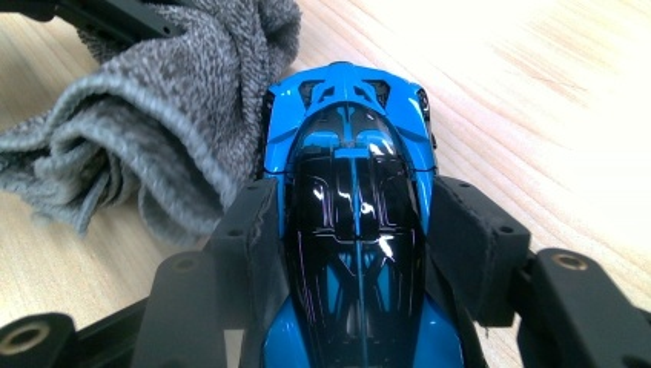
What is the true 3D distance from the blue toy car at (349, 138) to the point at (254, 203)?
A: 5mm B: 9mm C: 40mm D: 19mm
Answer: C
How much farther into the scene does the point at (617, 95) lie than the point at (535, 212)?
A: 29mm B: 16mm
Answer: A
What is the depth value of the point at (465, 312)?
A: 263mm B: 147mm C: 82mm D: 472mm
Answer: C
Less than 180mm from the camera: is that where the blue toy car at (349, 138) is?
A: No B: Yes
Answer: B
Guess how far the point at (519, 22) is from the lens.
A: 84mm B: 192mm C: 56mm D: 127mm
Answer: B
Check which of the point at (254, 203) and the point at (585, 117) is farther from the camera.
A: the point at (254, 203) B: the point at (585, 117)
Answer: B
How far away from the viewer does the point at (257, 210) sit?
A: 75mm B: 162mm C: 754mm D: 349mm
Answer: A
